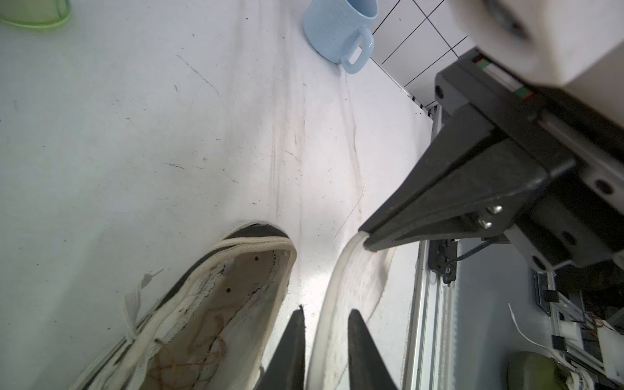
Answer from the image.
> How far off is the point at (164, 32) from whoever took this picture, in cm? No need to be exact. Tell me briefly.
25 cm.
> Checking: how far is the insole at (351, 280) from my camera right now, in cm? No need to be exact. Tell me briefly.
Looks like 12 cm.
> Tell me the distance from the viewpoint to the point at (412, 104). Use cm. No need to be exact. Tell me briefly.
49 cm.
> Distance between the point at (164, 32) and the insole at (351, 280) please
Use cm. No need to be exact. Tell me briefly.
They're about 32 cm apart.
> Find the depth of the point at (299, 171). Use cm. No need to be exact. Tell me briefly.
Roughly 30 cm from the viewpoint.
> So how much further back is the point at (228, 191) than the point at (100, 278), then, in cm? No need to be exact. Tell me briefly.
Roughly 7 cm.
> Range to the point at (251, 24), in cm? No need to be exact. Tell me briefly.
The depth is 31 cm.
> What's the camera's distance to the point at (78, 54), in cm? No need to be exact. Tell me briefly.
Somewhere near 20 cm.
